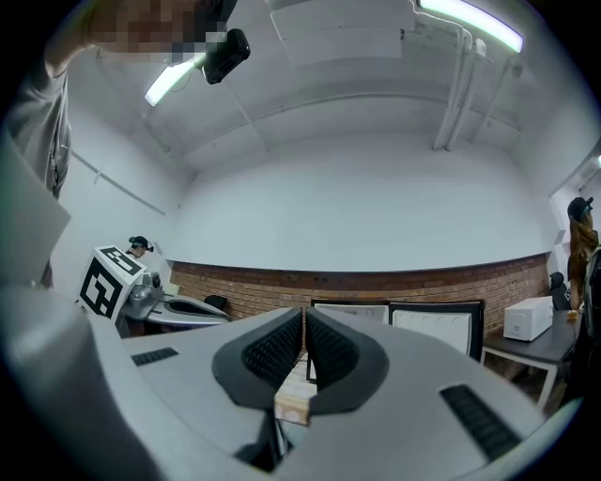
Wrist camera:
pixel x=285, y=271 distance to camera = 1121mm
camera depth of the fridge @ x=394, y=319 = 492mm
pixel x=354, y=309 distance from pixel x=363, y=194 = 902mm
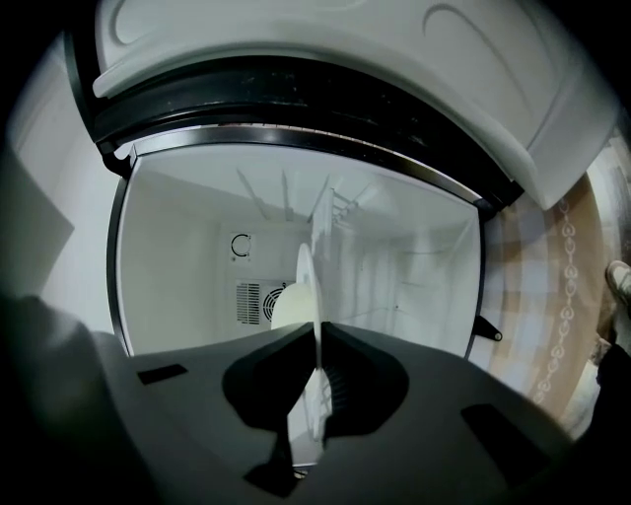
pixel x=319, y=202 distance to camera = 179mm
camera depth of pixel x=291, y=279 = 293mm
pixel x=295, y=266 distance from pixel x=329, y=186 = 190mm
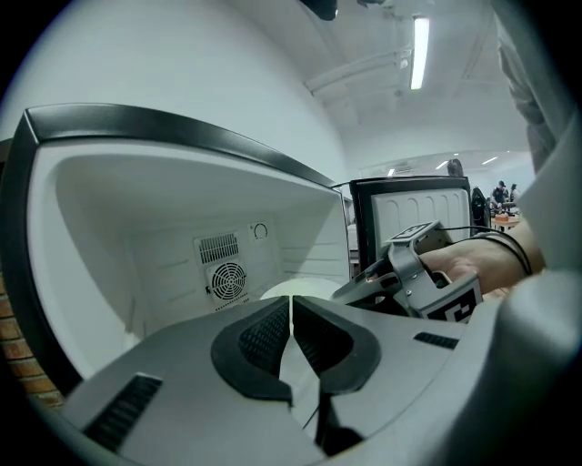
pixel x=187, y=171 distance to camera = 65mm
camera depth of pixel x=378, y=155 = 2266mm
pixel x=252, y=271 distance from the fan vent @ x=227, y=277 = 69mm
